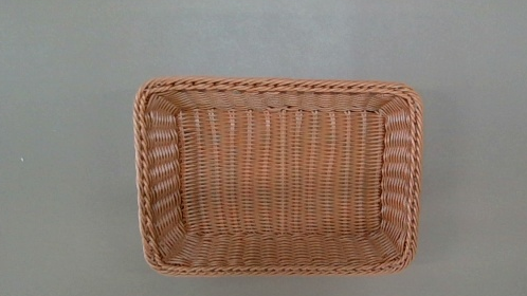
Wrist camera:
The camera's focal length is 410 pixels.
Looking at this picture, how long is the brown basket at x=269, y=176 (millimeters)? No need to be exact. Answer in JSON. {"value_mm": 341}
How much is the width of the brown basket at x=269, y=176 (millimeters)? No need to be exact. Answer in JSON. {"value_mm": 240}
